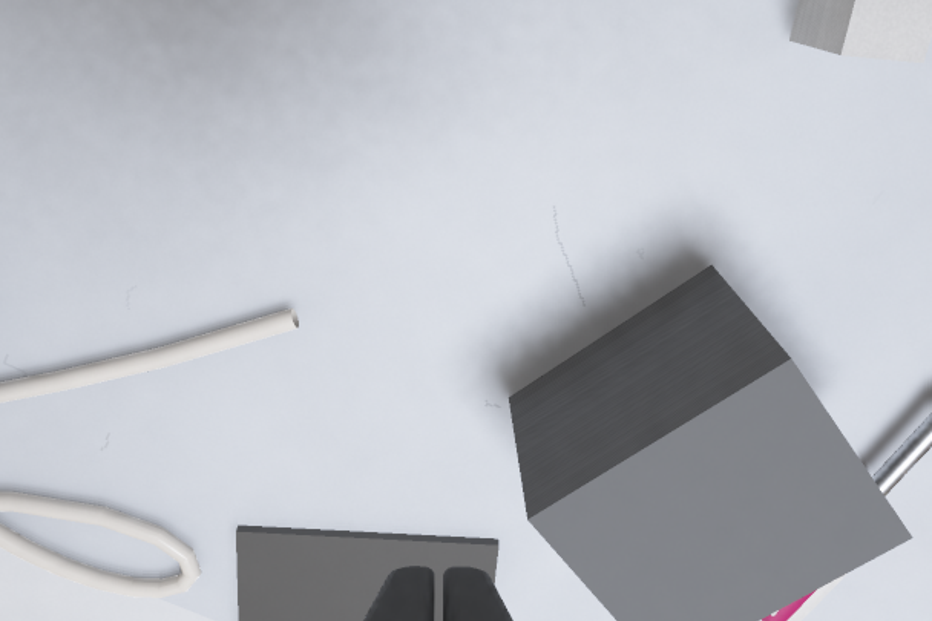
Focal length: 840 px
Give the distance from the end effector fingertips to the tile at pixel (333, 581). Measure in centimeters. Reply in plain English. Estimated at 17.7 cm.
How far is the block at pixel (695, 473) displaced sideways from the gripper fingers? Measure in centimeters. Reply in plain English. Just about 5.9 cm to the right.
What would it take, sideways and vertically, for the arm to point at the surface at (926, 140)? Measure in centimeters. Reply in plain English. Needs 12.9 cm to the right and 3.3 cm up to point at the surface at (926, 140).
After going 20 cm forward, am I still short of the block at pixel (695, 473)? No.
